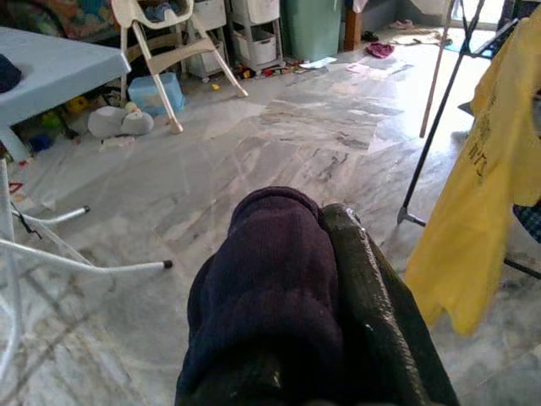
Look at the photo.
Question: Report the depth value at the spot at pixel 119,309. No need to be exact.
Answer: about 106 cm

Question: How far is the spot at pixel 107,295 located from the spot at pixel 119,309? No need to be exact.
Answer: about 8 cm

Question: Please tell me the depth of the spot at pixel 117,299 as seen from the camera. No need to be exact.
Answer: about 109 cm

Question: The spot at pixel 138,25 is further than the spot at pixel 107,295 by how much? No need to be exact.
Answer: about 62 cm

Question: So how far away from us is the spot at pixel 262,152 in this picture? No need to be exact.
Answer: about 163 cm

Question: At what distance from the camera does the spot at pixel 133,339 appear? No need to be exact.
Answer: about 98 cm

